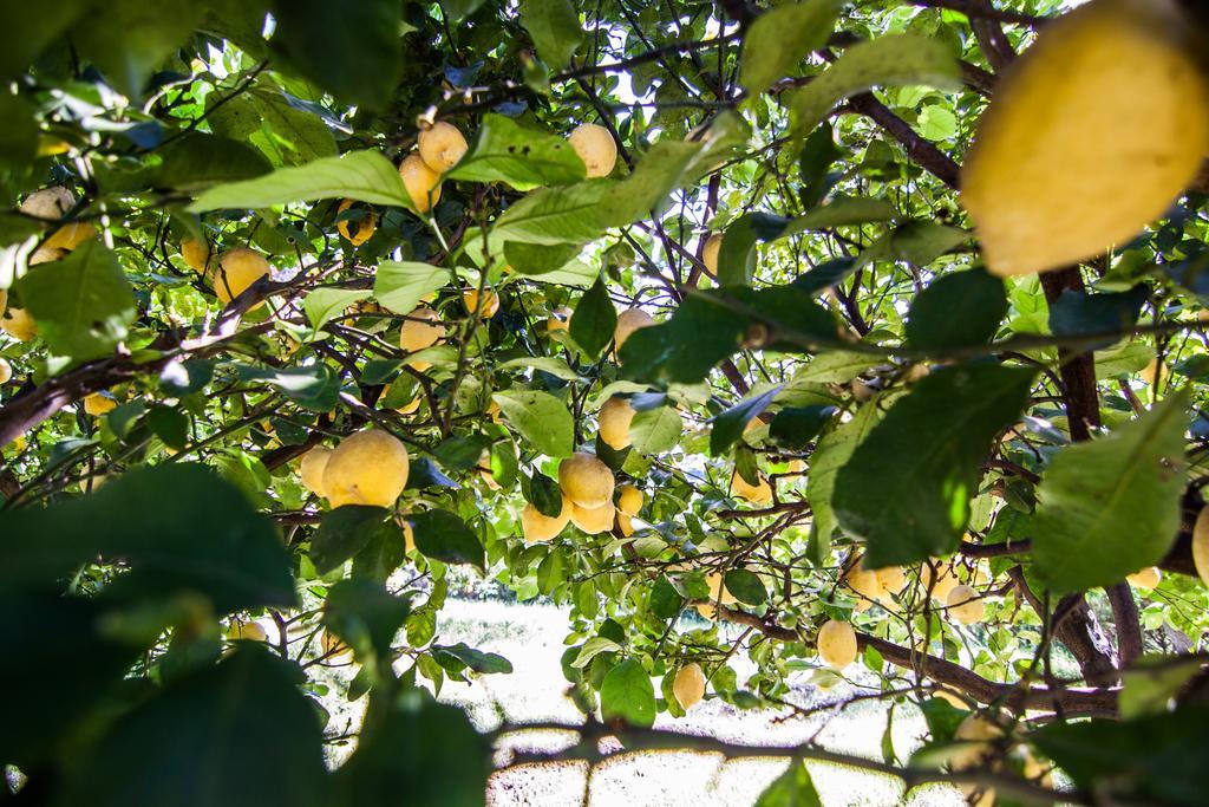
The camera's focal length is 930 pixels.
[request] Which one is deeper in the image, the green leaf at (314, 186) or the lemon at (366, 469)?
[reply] The lemon
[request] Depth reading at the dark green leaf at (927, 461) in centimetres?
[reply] Roughly 41.9 cm
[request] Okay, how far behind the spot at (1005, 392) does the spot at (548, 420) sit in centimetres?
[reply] Roughly 36.8 cm
